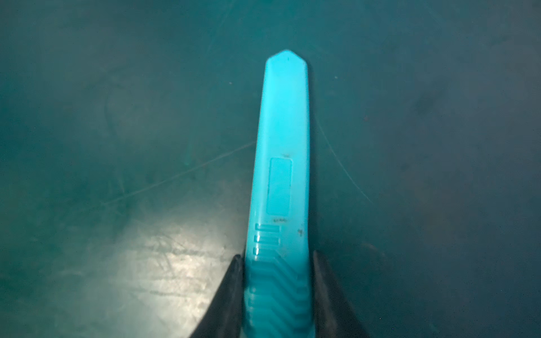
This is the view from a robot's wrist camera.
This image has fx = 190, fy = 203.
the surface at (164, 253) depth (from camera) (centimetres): 10.1
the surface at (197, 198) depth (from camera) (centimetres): 10.4
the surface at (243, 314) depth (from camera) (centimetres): 7.7
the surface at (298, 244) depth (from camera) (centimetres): 8.4
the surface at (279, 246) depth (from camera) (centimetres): 8.3
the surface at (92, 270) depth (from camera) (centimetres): 10.1
